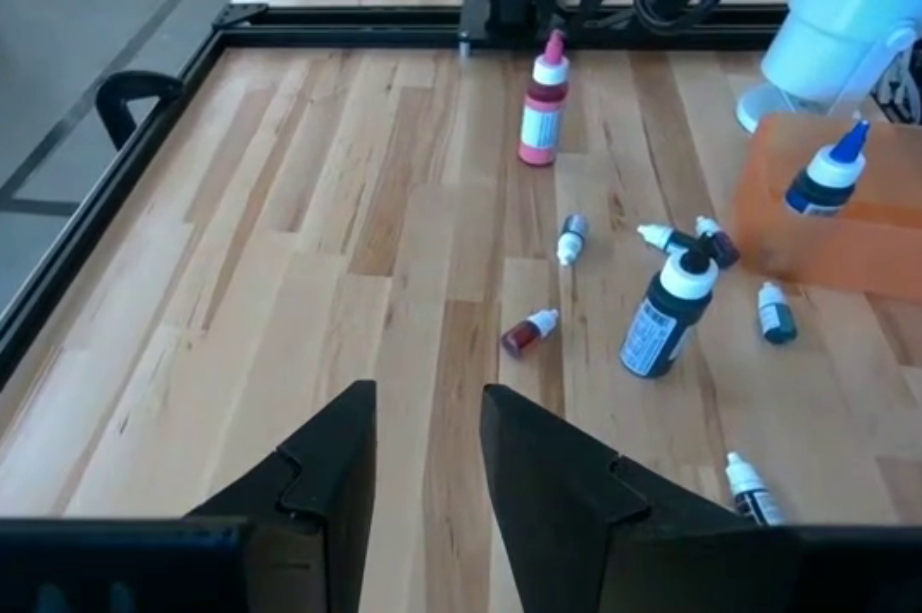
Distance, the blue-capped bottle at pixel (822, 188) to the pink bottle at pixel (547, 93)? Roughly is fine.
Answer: The blue-capped bottle at pixel (822, 188) and the pink bottle at pixel (547, 93) sit about 21 cm from each other.
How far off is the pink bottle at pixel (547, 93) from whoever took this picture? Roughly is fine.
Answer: The estimated depth of the pink bottle at pixel (547, 93) from the camera is 47 cm.
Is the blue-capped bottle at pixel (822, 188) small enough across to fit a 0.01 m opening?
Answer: No
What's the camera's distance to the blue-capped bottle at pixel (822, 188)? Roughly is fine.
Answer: Relative to the camera, the blue-capped bottle at pixel (822, 188) sits at a depth of 36 cm.
